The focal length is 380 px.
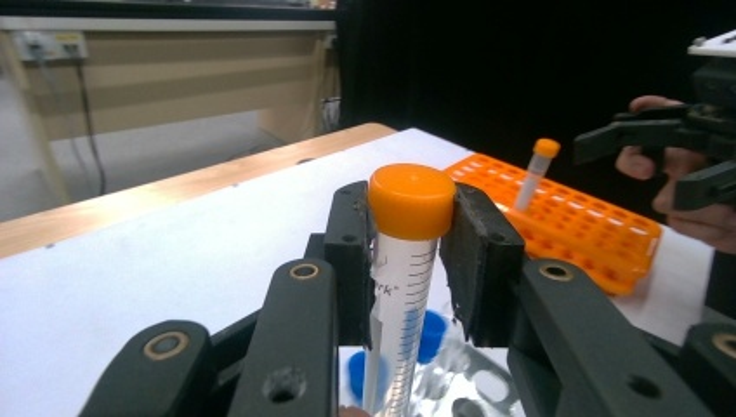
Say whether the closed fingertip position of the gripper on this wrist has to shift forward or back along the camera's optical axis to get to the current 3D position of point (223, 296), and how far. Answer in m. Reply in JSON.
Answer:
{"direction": "forward", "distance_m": 0.220}

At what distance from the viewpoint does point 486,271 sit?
0.251 ft

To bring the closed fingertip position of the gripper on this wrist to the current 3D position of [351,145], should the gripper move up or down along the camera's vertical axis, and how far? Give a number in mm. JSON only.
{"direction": "up", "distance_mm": 120}

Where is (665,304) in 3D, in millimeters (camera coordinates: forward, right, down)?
(386, 308, 99)

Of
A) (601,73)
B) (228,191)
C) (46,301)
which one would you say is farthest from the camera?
(601,73)

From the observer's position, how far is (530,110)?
1.159 metres

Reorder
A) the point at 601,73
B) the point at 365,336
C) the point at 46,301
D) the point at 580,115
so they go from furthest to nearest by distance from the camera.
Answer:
1. the point at 580,115
2. the point at 601,73
3. the point at 46,301
4. the point at 365,336

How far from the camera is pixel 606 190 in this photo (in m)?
1.028

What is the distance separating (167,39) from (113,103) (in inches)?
12.14

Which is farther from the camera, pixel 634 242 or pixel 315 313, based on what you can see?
pixel 634 242

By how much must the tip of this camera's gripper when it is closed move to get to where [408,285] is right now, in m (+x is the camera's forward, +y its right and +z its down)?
(-0.008, 0.001, 0.019)

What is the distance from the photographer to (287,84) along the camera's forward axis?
1.854m

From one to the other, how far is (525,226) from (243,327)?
393 mm

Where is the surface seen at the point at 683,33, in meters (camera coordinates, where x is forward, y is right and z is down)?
(0.834, 0.702, -0.390)

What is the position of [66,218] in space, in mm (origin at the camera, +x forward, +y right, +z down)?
(425, -343, 11)

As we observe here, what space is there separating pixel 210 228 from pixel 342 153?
266 millimetres

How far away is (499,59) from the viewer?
1.202 metres

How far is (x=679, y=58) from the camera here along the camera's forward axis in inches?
33.59

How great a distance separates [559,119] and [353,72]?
81.8 centimetres

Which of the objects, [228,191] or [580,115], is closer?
[228,191]

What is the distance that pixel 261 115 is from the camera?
2371mm

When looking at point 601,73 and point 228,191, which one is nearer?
point 228,191

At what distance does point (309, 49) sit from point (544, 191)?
5.406 feet

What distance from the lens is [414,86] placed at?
151.5 cm

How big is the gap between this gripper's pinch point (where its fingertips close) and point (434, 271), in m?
0.297

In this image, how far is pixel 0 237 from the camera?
388 mm

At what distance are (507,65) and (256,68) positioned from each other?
1093 mm
